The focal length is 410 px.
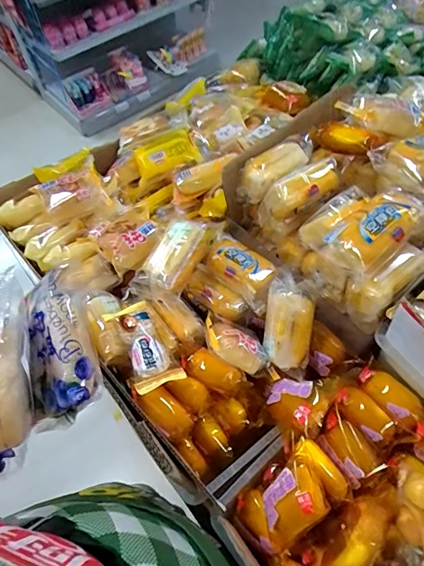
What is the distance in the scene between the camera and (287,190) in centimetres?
56.2

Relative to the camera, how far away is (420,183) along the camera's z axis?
0.51 meters

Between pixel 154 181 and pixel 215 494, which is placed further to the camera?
pixel 154 181

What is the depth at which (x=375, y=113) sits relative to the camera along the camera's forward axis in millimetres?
551

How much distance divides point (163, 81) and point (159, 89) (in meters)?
0.05

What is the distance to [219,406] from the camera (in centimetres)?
57.3

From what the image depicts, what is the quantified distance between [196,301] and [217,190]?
18.4 cm

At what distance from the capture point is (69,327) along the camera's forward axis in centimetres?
31.1

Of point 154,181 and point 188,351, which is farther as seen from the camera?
point 154,181

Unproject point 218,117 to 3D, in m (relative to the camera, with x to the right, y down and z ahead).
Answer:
(0.012, -0.304, 0.747)

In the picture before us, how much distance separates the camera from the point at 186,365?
0.56m

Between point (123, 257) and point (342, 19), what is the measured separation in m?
0.56

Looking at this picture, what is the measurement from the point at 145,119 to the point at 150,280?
388 mm

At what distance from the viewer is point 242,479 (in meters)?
0.52

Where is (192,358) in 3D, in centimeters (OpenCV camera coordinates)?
(-2.7, 10.5, 55.9)

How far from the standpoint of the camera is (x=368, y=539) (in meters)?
0.42

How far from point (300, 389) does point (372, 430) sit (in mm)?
101

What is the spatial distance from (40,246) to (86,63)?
5.606 ft

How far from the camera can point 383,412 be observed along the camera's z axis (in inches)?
20.21

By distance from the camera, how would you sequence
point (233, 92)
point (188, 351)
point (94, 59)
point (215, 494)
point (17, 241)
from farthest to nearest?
point (94, 59)
point (233, 92)
point (17, 241)
point (188, 351)
point (215, 494)

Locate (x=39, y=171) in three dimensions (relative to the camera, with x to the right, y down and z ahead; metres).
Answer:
(-0.312, -0.202, 0.735)

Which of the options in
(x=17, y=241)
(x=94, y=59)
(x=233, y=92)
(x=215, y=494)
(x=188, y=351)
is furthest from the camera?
(x=94, y=59)

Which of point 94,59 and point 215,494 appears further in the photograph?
point 94,59
